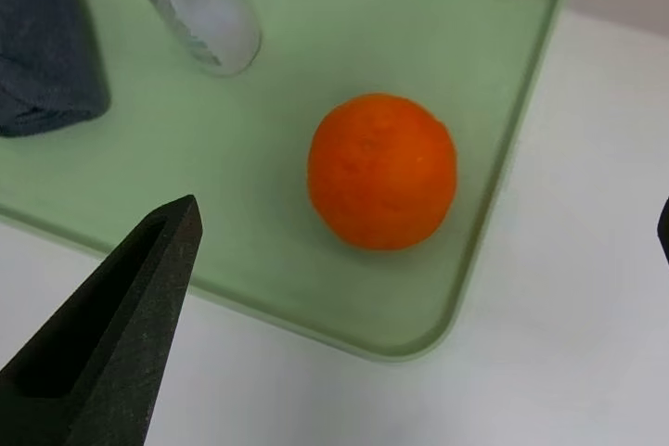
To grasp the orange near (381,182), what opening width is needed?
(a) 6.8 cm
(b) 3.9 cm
(a) 6.8 cm

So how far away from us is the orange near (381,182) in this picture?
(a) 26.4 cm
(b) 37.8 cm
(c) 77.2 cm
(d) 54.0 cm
(a) 26.4 cm

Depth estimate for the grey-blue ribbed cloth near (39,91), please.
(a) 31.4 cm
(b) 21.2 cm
(a) 31.4 cm

